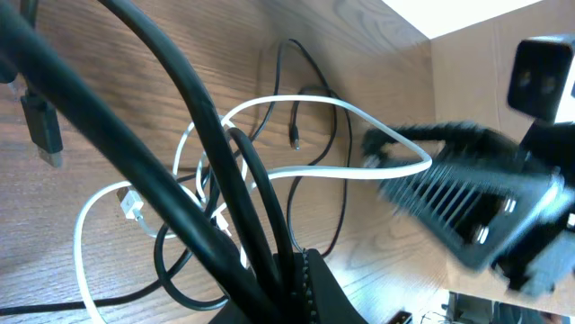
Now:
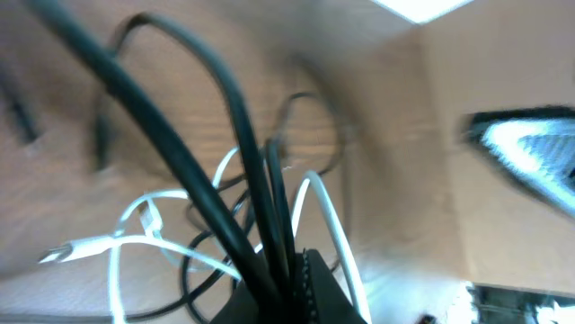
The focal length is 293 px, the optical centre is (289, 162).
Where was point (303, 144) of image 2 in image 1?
[309, 130]
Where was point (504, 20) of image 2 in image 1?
[509, 43]
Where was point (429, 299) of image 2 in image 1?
[409, 297]
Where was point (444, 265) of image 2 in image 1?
[426, 268]
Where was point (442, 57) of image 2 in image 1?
[447, 71]
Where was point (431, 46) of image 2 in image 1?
[438, 60]
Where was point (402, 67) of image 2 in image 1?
[409, 75]
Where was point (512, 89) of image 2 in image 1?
[509, 110]
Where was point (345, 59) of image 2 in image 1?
[357, 60]
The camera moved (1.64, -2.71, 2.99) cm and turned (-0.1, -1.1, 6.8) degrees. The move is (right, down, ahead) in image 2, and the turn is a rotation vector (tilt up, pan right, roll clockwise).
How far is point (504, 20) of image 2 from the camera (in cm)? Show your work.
In image 1: (509, 43)
Lens distortion: small
Without the rotation = (509, 43) rotated by (0.1, 1.1, -6.8) degrees = (502, 15)
Disparity in y = 15 - 20 = -5 px, too small to triangulate
Estimated depth ≈ 74.7 cm
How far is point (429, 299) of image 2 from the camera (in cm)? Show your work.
In image 1: (409, 297)
Lens distortion: small
Without the rotation = (409, 297) rotated by (0.1, 1.1, -6.8) degrees = (431, 282)
Disparity in y = 282 - 299 = -17 px
Pixels from centre = 282 - 162 = 120 px
Depth = (focal length * move down - pixels from centre * move ahead) / disparity = (293 * (-2.71) - 120 * 2.99) / (-17) = (-794.03 - 358.8) / (-17) = -1152.83 / (-17) = 67.8 cm
